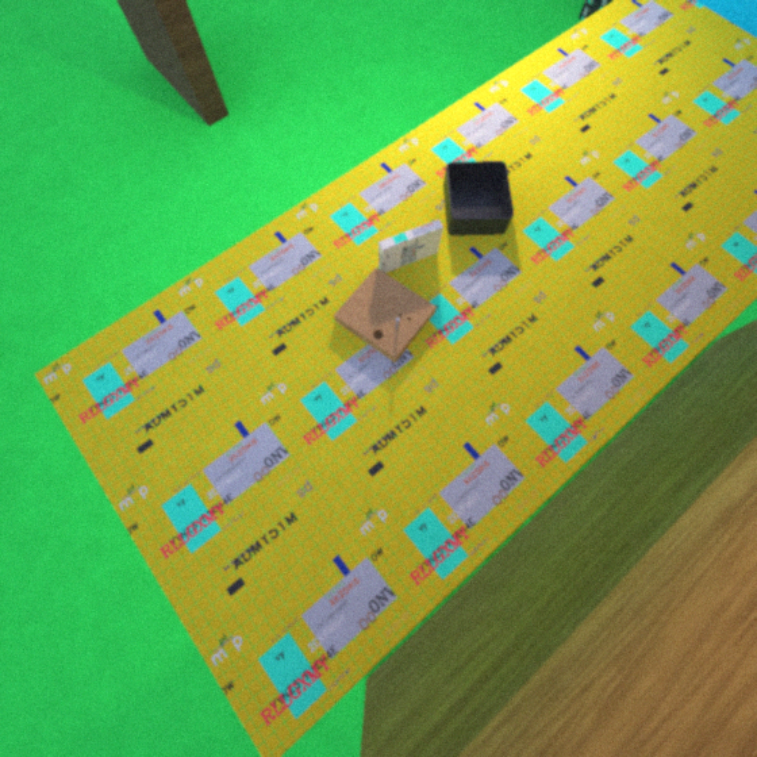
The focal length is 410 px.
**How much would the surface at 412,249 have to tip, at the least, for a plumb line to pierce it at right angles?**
90 deg.

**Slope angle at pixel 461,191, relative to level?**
0 deg.

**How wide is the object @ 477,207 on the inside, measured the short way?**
9.6 cm.

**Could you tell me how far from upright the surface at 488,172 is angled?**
1 deg.

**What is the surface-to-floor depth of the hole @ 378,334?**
1.3 cm.

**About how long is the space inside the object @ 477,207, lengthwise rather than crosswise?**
11.2 cm.

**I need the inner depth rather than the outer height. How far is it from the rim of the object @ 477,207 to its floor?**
3.8 cm.

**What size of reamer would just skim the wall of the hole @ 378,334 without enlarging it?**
1.6 cm.

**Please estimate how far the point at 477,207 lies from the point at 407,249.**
17.5 cm.

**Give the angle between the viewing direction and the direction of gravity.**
18 deg.

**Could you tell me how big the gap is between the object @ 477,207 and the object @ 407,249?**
3.6 cm.

